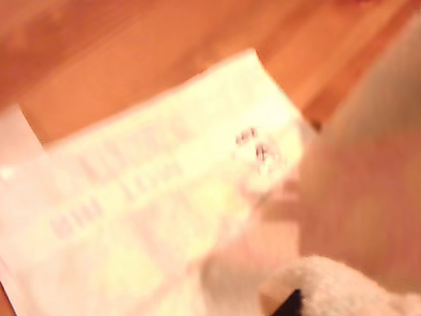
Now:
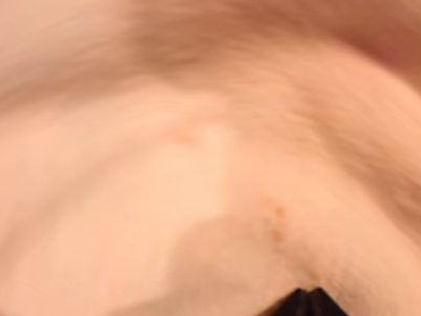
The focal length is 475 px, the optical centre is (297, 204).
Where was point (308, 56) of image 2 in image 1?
out of view
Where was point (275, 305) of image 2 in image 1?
on the gripper
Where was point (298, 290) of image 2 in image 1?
on the gripper
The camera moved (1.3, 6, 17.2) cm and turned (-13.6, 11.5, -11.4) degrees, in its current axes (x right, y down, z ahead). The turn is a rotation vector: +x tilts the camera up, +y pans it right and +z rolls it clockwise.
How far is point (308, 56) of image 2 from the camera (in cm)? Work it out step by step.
In image 1: out of view, so can't triangulate
Depth by eye: about 14.4 cm
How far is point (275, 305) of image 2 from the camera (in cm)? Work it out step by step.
In image 1: it moves with the camera, so can't triangulate
Depth by eye: about 13.0 cm
